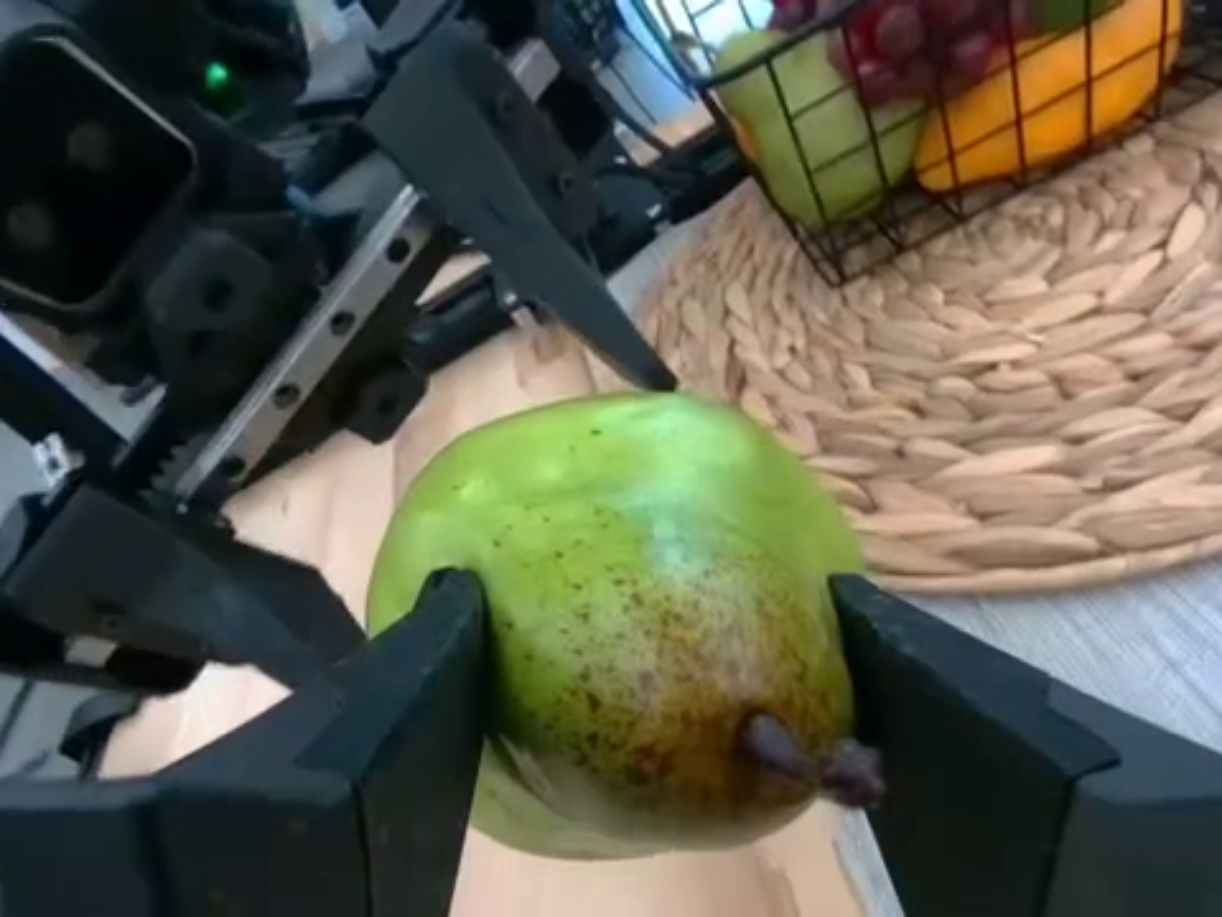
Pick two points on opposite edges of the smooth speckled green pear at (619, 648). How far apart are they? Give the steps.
Physical size ≈ 6.1 cm
Edges: (594, 394), (640, 853)
Apparent size = sqrt((640 - 594)^2 + (853 - 394)^2) = 461 px
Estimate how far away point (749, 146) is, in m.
0.363
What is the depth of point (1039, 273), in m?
0.331
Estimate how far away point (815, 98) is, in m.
0.325
